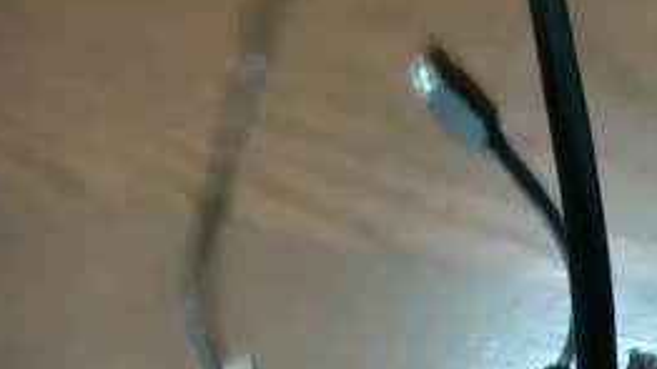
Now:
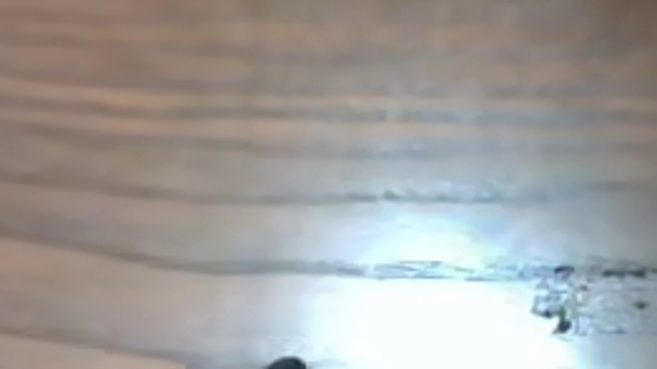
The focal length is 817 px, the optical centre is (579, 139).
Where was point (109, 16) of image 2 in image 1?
out of view
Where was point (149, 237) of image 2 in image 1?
out of view
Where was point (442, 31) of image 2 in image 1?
out of view
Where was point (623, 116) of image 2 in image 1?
out of view
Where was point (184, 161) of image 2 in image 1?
out of view
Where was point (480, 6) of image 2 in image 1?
out of view
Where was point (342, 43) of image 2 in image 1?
out of view
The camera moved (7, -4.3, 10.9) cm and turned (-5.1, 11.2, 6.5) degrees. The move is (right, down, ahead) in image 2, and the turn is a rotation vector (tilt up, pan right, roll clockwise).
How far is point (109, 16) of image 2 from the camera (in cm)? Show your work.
Same point in image 1: out of view, so can't triangulate
Estimated depth ≈ 17.2 cm
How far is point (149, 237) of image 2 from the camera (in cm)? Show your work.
Same point in image 1: out of view, so can't triangulate
Estimated depth ≈ 18.4 cm
